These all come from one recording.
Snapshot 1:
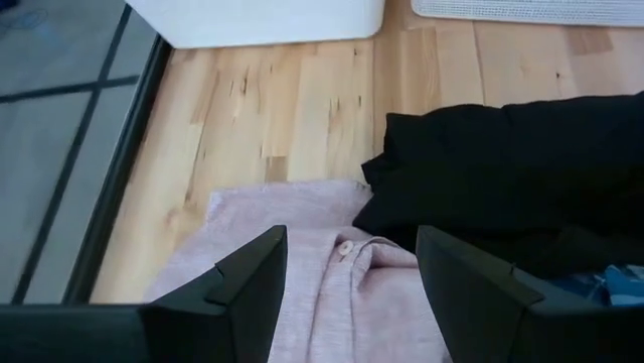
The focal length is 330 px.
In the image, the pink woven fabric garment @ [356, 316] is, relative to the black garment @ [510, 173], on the left.
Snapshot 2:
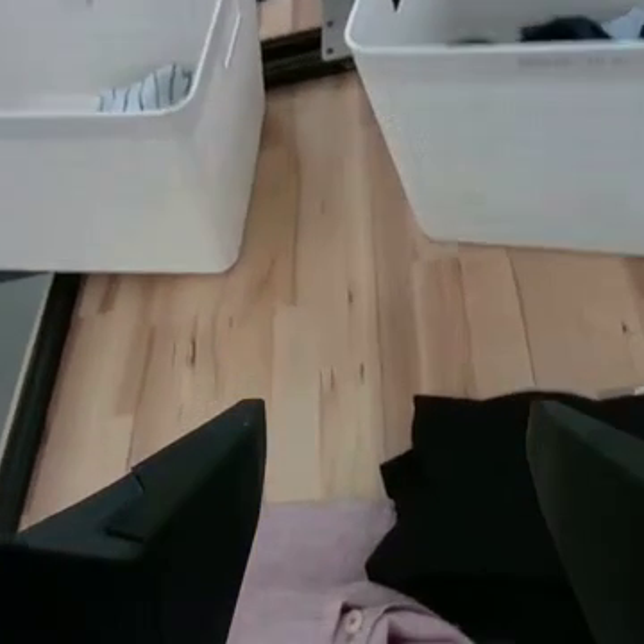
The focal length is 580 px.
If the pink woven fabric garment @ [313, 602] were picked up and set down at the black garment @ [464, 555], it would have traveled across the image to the right.
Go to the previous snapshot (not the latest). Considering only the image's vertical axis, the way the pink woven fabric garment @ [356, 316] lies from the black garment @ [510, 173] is down.
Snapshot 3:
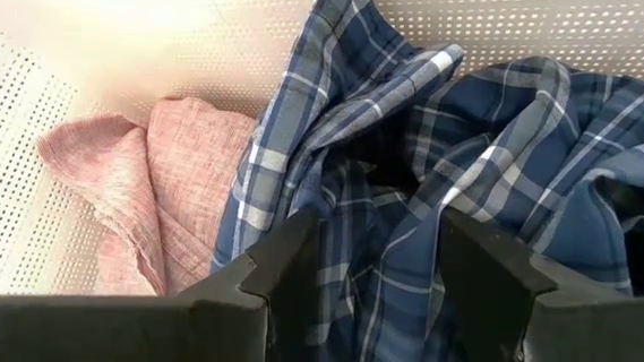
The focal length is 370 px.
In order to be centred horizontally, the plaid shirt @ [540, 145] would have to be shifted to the left.
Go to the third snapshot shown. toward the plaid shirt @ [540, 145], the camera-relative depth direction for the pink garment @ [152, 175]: closer
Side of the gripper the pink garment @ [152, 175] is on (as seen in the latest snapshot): left
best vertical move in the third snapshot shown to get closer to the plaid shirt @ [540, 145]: up
